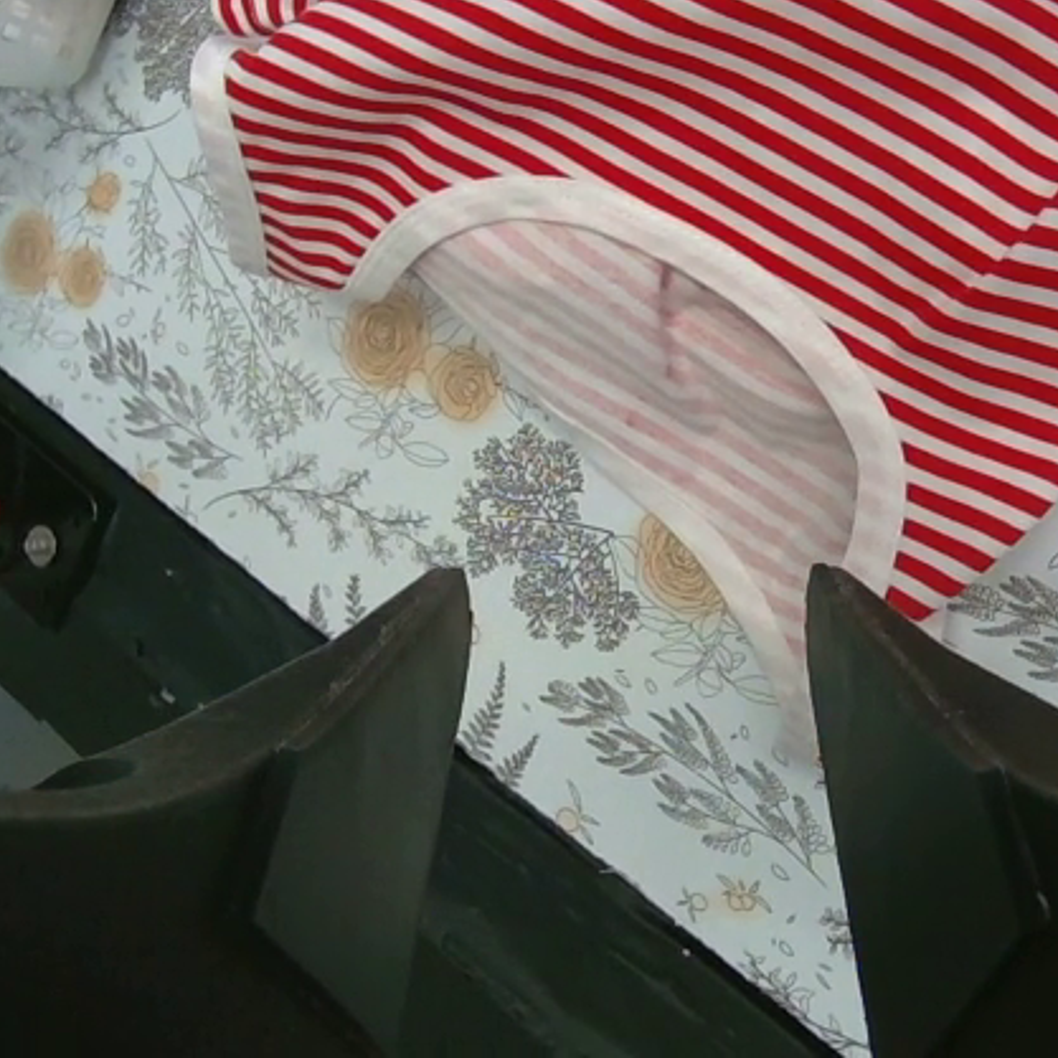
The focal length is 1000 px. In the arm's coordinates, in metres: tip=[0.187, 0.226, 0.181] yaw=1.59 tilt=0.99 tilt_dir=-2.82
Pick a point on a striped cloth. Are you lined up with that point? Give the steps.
Striped cloth: pixel (851, 201)
Going straight down, the gripper lands at: (876, 549)
Gap right in the picture ~ 0.006 m, ignoring height (the point only appears left of the landing spot because of the viewpoint)
Gap up in the picture ~ 0.092 m
Picture right, in the arm's axes = (cos(yaw), sin(yaw)) = (cos(1.59), sin(1.59)) = (-0.019, 1.000)
Picture up, in the arm's axes = (-sin(yaw), cos(yaw)) = (-1.000, -0.019)
Move = gap right * picture right + gap up * picture up = 0.006 * (-0.019, 1.000) + 0.092 * (-1.000, -0.019) = (-0.092, 0.004) m
New position = tip + move = (0.187, 0.226) + (-0.092, 0.004) = (0.095, 0.230) m
Distance to move = sqrt((-0.092)**2 + 0.004**2) = 0.092 m
Lined up (within 0.02 m)? 0.092 >= 0.02, so no
